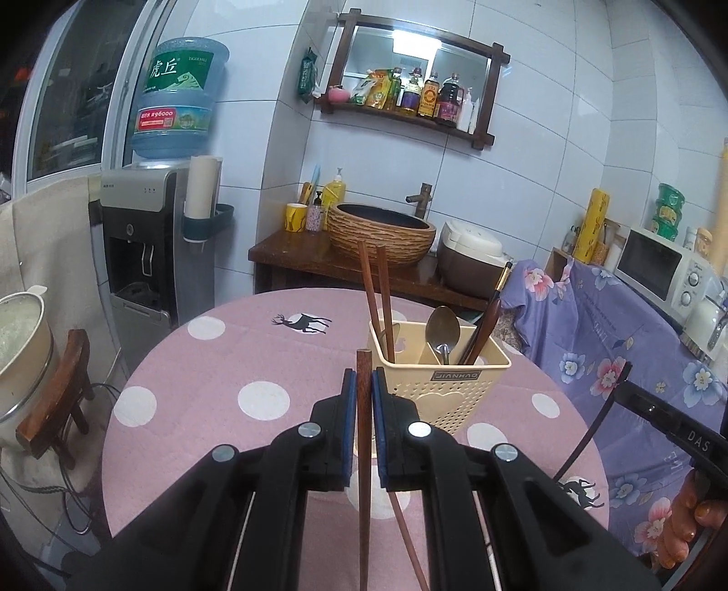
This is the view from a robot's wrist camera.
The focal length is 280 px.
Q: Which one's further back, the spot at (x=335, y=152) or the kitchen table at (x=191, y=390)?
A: The spot at (x=335, y=152) is farther.
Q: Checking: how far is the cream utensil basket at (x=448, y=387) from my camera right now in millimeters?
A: I'd estimate 248 mm.
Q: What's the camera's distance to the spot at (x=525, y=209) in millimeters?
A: It's 1117 mm away.
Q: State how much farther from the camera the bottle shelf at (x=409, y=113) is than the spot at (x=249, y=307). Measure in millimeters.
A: by 383 mm
